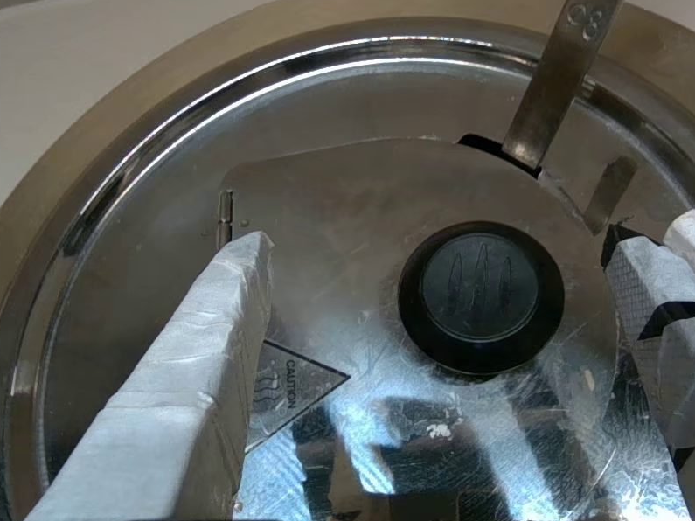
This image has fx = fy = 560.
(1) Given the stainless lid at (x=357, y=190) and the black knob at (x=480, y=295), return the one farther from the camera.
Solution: stainless lid
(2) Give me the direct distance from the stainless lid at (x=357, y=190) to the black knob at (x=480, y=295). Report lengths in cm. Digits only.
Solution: 5.2
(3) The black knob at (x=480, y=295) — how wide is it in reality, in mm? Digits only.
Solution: 43
